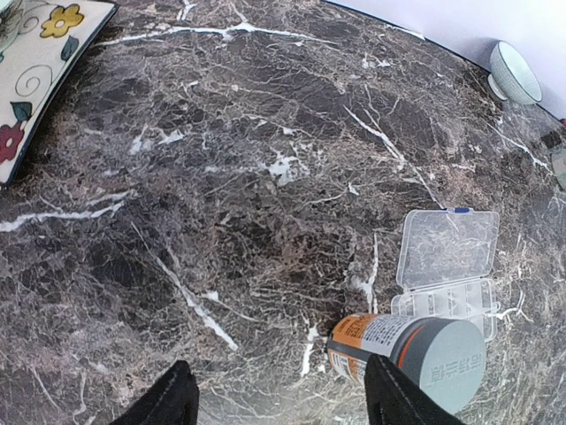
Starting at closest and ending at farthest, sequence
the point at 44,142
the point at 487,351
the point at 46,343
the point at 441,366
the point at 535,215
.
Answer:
the point at 441,366, the point at 46,343, the point at 44,142, the point at 487,351, the point at 535,215

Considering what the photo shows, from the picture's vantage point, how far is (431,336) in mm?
124

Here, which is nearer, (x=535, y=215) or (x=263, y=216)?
(x=263, y=216)

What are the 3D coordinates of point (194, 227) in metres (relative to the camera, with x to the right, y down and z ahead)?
(-0.058, 0.010, 0.212)

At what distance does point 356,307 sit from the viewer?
0.227m

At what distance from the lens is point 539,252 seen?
12.27 inches

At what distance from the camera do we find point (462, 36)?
1.177ft

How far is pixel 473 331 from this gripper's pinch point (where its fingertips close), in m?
0.106

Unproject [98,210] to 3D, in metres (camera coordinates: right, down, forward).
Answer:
(-0.129, -0.002, 0.196)

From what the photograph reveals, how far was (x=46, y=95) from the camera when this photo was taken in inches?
7.34

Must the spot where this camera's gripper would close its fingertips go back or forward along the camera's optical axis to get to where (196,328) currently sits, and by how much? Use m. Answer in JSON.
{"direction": "forward", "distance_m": 0.102}

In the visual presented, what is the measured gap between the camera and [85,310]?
0.177m

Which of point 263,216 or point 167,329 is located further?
point 263,216

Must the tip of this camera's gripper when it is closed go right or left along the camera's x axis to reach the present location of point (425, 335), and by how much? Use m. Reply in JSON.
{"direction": "right", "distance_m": 0.071}

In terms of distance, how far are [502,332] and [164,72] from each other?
1.455 ft

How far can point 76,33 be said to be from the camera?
0.689ft

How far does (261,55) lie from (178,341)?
257mm

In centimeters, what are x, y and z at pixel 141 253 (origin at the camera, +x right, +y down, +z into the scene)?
(-9.4, 2.8, 19.8)

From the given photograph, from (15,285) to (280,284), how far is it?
0.206 metres

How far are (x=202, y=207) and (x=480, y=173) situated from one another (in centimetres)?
31.7

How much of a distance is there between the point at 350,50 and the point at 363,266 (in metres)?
0.234

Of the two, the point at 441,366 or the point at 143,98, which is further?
the point at 143,98

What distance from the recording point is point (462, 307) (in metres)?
0.253

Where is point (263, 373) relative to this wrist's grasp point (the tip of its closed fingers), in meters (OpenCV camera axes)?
(-0.011, 0.060, 0.105)

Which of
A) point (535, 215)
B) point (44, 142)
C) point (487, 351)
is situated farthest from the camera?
point (535, 215)

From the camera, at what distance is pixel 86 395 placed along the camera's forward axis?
160mm

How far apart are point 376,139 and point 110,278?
10.08 inches
